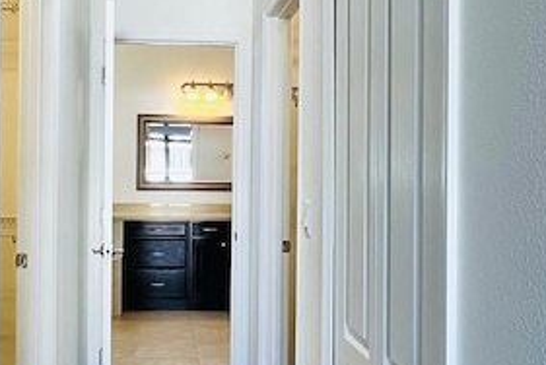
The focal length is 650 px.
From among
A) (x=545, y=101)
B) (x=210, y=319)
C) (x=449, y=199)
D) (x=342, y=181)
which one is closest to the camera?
(x=545, y=101)

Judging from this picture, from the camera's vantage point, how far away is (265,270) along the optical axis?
3.34 m

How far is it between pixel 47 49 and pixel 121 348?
2.80 metres

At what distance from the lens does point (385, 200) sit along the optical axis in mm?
1490

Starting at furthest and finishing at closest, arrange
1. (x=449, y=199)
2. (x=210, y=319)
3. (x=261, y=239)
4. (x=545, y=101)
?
(x=210, y=319) > (x=261, y=239) > (x=449, y=199) > (x=545, y=101)

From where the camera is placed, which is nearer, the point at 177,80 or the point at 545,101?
the point at 545,101

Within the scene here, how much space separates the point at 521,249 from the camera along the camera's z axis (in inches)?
36.7

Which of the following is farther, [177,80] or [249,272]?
[177,80]

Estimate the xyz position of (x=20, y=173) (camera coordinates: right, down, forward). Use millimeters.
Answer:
(-957, -33, 2369)

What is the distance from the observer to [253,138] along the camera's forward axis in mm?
3514

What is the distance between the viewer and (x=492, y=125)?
1009mm

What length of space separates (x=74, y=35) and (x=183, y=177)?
336 centimetres

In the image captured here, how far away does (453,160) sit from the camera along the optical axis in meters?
1.12

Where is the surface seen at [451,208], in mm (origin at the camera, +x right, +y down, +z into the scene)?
(291, 44, 1124)

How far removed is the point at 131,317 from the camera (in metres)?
5.58

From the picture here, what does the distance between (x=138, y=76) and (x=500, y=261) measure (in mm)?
5486

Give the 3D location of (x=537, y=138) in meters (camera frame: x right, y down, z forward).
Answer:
(0.34, -0.06, 0.89)

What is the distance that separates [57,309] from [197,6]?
190 cm

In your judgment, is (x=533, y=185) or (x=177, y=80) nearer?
(x=533, y=185)

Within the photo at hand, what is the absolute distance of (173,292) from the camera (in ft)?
19.2

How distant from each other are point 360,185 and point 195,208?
4.42m

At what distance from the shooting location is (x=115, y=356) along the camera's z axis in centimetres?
444

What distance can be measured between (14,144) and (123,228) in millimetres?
2549
